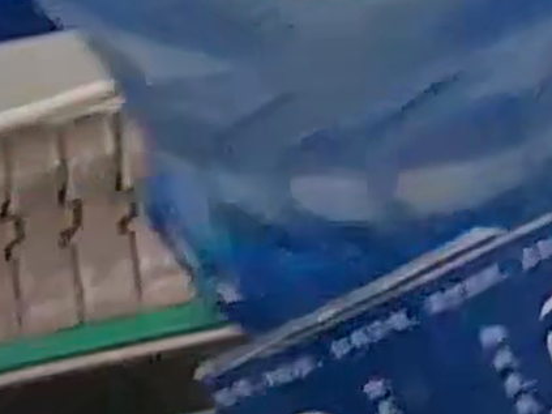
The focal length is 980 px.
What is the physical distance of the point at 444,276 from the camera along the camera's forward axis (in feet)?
0.936

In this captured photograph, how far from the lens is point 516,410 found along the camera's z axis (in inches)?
11.35

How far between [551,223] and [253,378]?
0.099m

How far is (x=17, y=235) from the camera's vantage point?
25.71 inches

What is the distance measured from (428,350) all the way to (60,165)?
0.435 meters

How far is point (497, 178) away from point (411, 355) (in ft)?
0.381

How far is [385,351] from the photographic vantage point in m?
0.289

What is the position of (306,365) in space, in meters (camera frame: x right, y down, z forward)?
(0.009, 0.047, 0.291)

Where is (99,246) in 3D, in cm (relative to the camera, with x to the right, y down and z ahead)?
(-11.5, 2.6, 64.3)

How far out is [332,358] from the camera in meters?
0.290

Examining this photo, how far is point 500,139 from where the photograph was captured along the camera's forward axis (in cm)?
37.6

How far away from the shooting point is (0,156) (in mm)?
688

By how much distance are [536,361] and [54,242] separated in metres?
0.425

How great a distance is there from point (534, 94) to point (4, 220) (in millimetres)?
402

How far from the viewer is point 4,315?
0.629 m

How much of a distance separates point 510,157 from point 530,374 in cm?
11.5

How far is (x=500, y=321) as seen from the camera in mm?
285

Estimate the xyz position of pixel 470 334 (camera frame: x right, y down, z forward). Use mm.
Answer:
(58, 38, 286)
